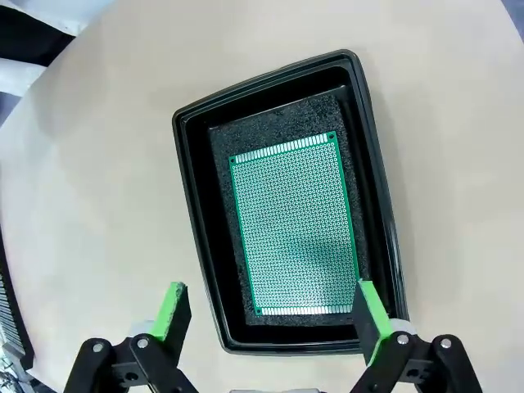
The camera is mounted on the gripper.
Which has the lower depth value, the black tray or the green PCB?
the black tray

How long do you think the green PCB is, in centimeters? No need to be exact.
12 centimetres

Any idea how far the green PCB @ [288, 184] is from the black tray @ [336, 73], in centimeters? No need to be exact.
8 centimetres

